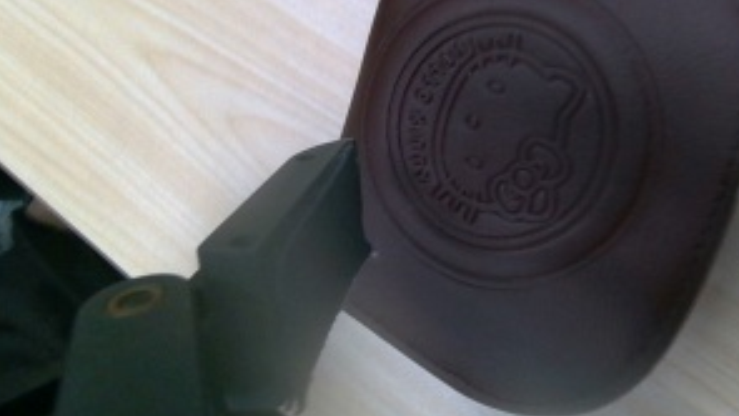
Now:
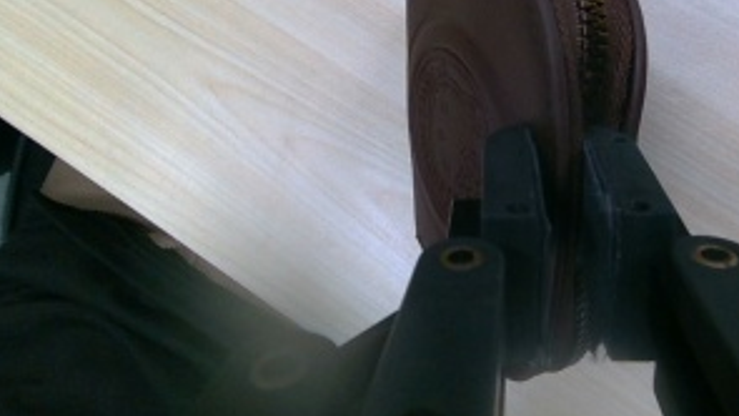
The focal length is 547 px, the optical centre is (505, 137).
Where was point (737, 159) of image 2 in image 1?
out of view
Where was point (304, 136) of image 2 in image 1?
[250, 114]
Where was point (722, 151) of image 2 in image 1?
out of view
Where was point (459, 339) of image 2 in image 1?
on the gripper
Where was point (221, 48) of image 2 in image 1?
[160, 6]
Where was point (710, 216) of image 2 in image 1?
out of view
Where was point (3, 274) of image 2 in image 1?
out of view
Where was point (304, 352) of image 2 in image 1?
on the gripper
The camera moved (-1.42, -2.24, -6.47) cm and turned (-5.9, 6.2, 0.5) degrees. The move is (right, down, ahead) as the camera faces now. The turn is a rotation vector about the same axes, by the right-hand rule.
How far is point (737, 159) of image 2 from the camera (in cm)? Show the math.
Match in image 1: out of view, so can't triangulate
Depth ≈ 18.7 cm
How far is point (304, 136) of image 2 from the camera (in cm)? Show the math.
Match in image 1: (250, 114)
Lens distortion: small
Without the rotation = (250, 114) rotated by (5.9, -6.2, -0.5) degrees = (170, 57)
Disparity in x = 170 − 304 = -134 px
Pixels from centre = 170 − 505 = -335 px
Depth = (focal length × move right − pixels from centre × move ahead) ÷ disparity = (547 × (-1.42) − (-335) × (-6.47)) ÷ (-134) = (-776.74 − 2167.45) ÷ (-134) = -2944.19 ÷ (-134) = 22.0 cm
